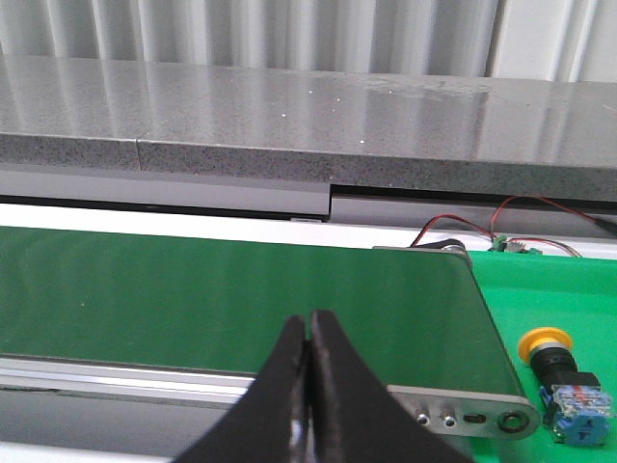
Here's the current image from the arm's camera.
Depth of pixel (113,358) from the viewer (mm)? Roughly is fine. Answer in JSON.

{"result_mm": 273}

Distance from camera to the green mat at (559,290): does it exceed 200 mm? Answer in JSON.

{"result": true}

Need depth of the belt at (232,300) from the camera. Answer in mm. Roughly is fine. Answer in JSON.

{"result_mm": 324}

